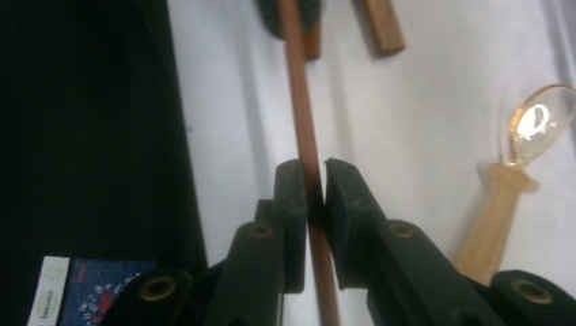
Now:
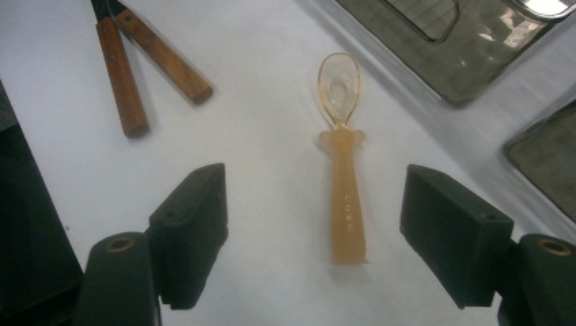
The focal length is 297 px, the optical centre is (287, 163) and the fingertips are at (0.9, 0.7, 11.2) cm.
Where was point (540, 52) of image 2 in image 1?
out of view
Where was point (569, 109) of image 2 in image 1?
out of view
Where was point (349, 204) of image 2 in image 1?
[497, 254]
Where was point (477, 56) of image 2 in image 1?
out of view
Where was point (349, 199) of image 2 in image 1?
[498, 249]
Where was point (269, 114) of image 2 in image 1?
[447, 110]
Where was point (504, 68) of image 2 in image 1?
out of view
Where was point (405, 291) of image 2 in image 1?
out of view
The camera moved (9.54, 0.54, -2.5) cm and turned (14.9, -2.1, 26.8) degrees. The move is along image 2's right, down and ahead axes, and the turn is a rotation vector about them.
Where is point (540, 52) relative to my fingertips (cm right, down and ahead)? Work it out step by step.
Same point in image 1: out of view, so can't triangulate
Depth ≈ 19.9 cm
Right of the camera ≈ 17.1 cm
Down from the camera ≈ -7.5 cm
Offset = (right, down, depth) − fingertips = (17.1, -7.5, 19.9) − (0.9, 0.7, 11.2) = (16.2, -8.2, 8.7) cm
Is that point where the fingertips would close? no
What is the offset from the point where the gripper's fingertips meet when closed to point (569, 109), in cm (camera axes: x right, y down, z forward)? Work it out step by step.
Same point in image 1: out of view, so can't triangulate
Depth ≈ 13.4 cm
Right of the camera ≈ 12.9 cm
Down from the camera ≈ -2.5 cm
Offset = (right, down, depth) − fingertips = (12.9, -2.5, 13.4) − (0.9, 0.7, 11.2) = (12.0, -3.2, 2.2) cm
Is that point where the fingertips would close? no
